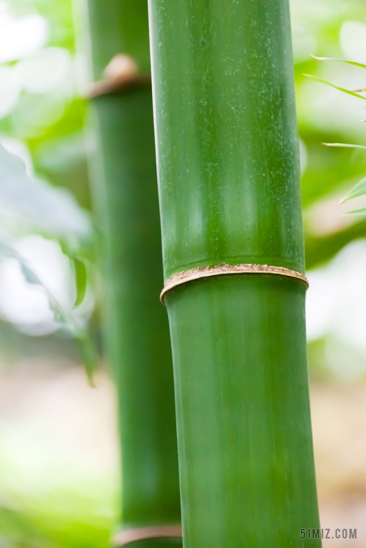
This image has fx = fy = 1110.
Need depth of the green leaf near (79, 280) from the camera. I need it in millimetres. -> 952 mm.
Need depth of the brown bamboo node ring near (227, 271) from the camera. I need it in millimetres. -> 737 mm.
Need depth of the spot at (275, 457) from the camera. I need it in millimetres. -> 721 mm.
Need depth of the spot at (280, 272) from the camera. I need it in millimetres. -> 739 mm.
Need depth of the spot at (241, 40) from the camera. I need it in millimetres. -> 747 mm.
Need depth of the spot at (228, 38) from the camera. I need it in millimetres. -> 747 mm.
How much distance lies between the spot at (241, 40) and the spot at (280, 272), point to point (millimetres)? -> 159 mm.
